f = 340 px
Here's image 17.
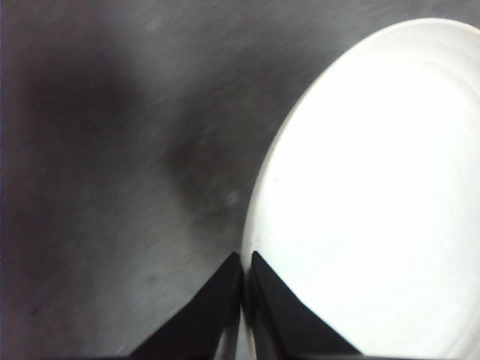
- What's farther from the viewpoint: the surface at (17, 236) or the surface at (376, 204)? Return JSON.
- {"result": "surface at (17, 236)"}
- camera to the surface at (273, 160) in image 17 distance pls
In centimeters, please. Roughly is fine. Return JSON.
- {"result_cm": 13}
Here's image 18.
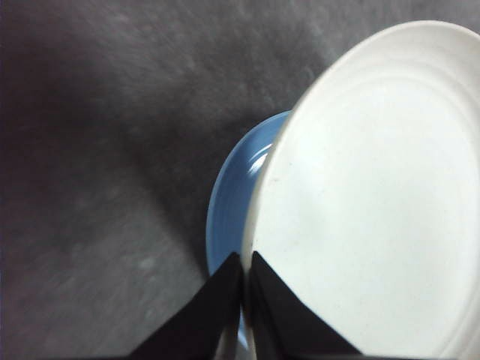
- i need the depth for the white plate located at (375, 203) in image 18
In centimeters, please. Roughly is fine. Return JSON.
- {"result_cm": 17}
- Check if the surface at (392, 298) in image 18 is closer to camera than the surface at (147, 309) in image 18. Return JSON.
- {"result": true}
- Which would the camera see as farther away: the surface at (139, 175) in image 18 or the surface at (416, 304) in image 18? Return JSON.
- {"result": "surface at (139, 175) in image 18"}
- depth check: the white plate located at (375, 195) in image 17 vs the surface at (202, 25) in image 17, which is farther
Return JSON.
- {"result": "surface at (202, 25) in image 17"}
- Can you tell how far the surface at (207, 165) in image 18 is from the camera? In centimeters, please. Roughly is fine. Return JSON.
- {"result_cm": 26}
